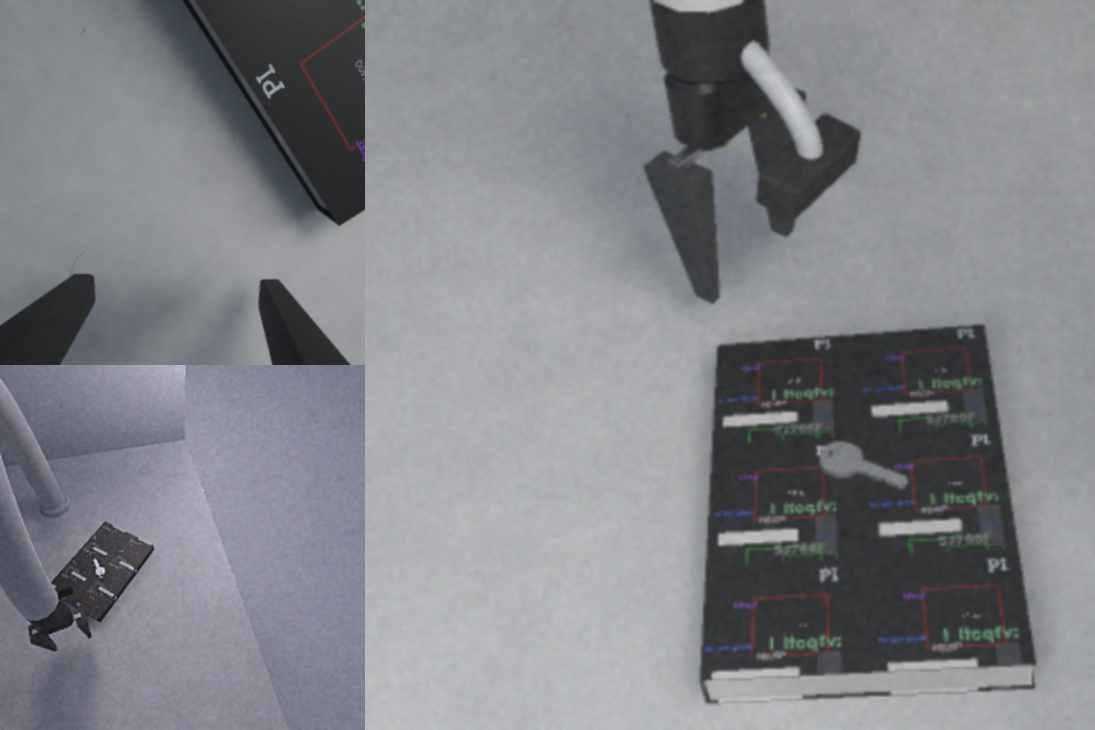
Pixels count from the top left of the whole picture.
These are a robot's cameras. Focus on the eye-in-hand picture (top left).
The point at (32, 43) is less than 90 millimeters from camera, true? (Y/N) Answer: N
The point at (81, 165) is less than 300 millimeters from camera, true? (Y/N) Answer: Y
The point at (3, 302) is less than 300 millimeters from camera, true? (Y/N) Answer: Y
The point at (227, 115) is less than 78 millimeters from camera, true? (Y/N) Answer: N
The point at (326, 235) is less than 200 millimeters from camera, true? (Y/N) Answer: Y
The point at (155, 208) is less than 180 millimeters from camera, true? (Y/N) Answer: Y
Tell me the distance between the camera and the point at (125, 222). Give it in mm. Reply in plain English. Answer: It's 131 millimeters away.
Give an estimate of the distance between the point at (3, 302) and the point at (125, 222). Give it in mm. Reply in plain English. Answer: Best guess: 80 millimeters.
